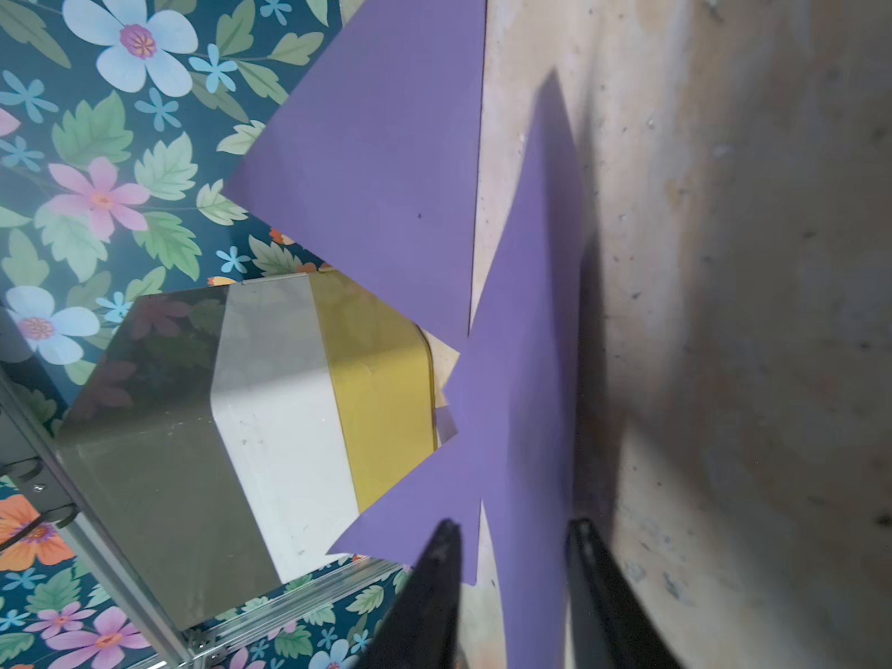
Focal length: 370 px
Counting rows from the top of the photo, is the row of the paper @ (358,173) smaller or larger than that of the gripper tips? smaller
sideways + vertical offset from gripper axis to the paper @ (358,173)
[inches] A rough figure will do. left 2 inches; up 3 inches
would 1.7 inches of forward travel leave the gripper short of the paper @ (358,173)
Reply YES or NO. YES
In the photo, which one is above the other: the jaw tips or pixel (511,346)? pixel (511,346)
